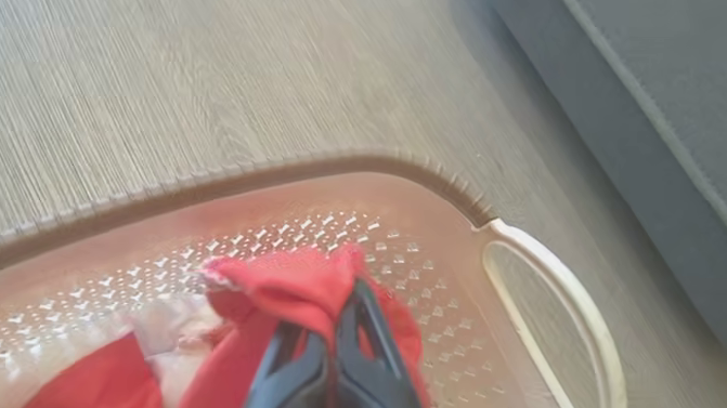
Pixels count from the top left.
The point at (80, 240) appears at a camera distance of 19.5 cm.
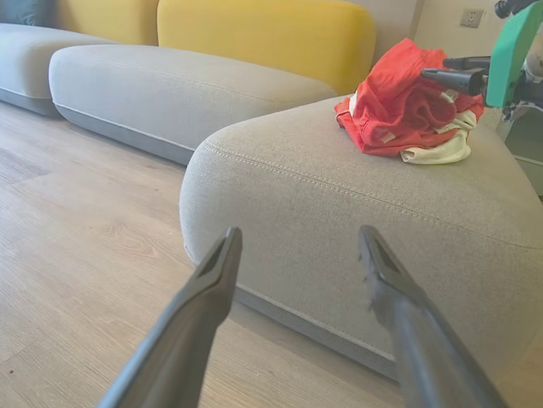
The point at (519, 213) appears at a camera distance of 32.9 cm.
